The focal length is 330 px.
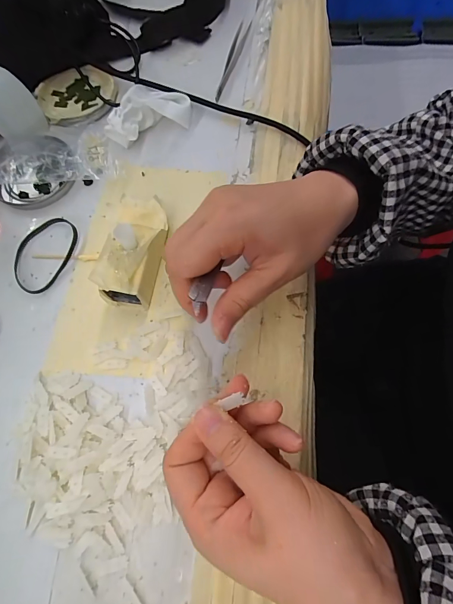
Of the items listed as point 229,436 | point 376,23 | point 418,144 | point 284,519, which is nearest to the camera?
point 284,519

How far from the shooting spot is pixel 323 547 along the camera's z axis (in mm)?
138

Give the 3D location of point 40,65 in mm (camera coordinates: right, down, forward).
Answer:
(-190, -240, 340)

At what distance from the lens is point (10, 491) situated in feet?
0.736

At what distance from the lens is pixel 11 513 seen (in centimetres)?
22.0

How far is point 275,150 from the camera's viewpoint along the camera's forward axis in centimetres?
31.5

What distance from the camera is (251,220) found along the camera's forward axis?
0.615 feet

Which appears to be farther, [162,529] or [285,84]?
[285,84]

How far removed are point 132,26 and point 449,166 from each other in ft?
1.225

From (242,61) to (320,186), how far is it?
247 mm

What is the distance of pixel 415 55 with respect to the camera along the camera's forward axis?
570 mm

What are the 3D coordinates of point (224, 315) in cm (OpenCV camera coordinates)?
(-0.1, 0.8, 19.3)

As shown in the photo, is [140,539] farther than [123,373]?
No

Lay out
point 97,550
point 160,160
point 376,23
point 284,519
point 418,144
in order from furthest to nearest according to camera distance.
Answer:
point 376,23 > point 160,160 > point 418,144 > point 97,550 > point 284,519

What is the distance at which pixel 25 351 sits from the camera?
260mm

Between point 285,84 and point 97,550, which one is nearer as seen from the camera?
point 97,550

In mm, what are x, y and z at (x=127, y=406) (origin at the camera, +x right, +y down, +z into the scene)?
(-72, 75, 241)

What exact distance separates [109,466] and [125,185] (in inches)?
9.16

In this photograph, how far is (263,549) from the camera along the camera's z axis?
146mm

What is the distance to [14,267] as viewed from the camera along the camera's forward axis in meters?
0.285

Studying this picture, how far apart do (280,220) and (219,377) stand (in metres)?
0.122

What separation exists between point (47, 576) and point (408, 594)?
0.205 metres

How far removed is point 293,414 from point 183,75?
352 millimetres
